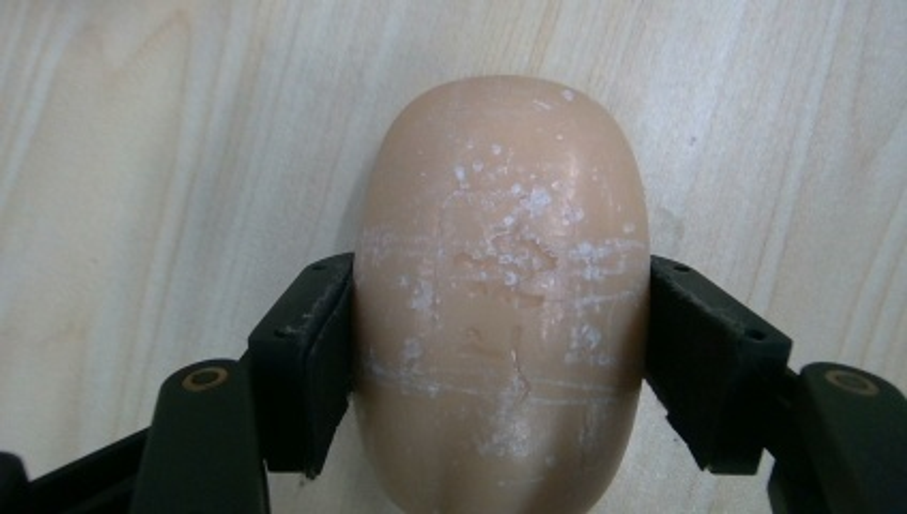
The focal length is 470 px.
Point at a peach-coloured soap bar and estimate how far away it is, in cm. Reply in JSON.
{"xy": [499, 290], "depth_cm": 7.0}
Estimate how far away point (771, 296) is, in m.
0.110
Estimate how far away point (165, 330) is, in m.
0.114
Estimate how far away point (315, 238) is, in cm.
11.3
